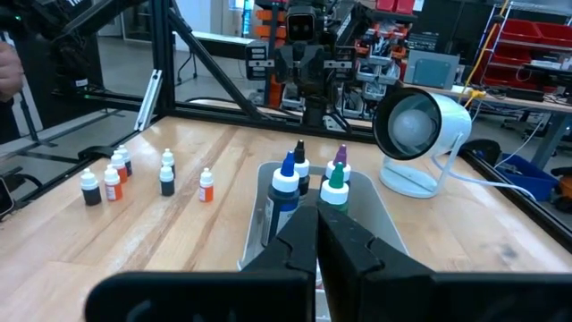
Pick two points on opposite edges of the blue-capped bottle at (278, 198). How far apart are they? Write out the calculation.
Real size ≈ 3.2 cm
Edges: (267, 197), (297, 202)
Apparent size = √((297 − 267)² + (202 − 197)²) = 30 px
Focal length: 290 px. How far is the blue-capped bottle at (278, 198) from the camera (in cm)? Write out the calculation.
Depth = focal length × real size / apparent size = 290 × 3.2 / 30 = 30.9 cm
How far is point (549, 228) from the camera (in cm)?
43.7
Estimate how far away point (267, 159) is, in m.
0.556
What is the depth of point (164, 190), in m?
0.406
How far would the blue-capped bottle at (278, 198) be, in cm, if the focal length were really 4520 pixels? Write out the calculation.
Depth = focal length × real size / apparent size = 4520 × 3.2 / 30 = 482.1 cm
